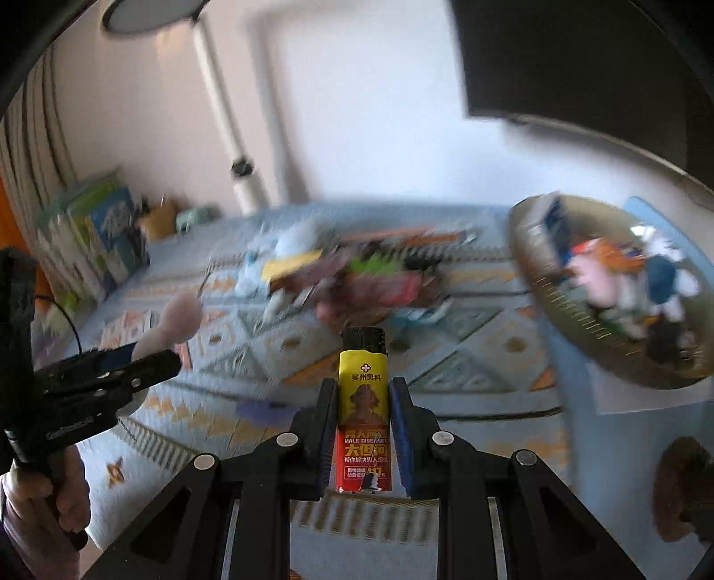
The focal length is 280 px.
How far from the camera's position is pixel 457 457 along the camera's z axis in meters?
0.065

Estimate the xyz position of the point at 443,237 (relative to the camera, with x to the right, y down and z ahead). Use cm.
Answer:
(10.9, -9.3, 32.7)

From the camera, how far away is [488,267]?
28.2cm

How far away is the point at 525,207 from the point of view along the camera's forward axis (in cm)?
23.4

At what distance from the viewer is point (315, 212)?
40.1 cm

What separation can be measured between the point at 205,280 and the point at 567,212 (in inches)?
19.85

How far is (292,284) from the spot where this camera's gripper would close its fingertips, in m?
0.098

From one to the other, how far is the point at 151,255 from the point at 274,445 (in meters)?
0.612

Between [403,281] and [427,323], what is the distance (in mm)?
84

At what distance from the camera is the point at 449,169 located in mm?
385

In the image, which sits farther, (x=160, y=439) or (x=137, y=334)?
(x=137, y=334)

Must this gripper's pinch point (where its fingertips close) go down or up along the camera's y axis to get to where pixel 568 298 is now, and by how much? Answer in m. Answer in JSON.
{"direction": "up", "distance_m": 0.045}

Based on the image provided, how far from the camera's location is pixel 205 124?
1.206ft

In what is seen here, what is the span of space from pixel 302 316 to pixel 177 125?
0.489 meters

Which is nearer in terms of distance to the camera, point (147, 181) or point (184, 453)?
point (184, 453)

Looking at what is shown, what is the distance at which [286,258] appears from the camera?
0.977ft

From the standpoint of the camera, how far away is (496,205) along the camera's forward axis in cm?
38.3

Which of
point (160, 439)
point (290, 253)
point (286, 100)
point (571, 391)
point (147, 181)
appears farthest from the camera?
point (147, 181)

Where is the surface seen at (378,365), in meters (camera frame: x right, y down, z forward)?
(0.009, 0.023, 0.116)

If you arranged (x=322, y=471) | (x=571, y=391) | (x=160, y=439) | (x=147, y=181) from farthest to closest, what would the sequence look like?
(x=147, y=181) > (x=160, y=439) > (x=571, y=391) > (x=322, y=471)

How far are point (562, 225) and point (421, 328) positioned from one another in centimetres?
19.1

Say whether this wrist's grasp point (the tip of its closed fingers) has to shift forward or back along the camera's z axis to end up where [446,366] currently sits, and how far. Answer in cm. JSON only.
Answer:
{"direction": "forward", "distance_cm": 7.5}

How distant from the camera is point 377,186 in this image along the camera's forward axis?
0.432m

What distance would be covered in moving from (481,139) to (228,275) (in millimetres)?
437

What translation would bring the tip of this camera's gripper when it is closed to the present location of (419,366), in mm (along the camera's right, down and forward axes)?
(48, 8, 81)

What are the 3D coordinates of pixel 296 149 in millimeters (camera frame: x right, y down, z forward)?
(-102, -274, 403)
